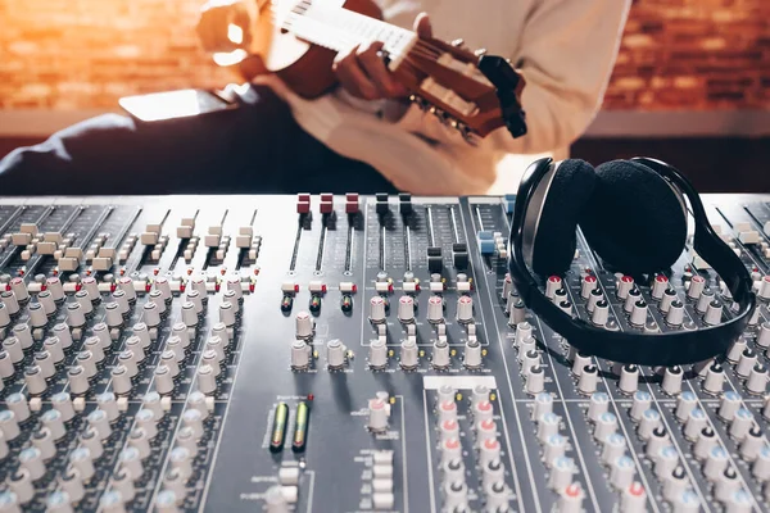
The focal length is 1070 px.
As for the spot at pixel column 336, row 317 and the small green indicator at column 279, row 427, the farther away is the spot at pixel column 336, row 317.
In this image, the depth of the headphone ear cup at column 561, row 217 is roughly 72.9 cm.
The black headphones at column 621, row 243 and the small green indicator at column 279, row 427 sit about 29.5 cm from each other.
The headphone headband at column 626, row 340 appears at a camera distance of 64.5 cm.
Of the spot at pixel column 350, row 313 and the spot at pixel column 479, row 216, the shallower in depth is the spot at pixel column 350, row 313.
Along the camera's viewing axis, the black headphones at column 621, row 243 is 76.9 cm out.
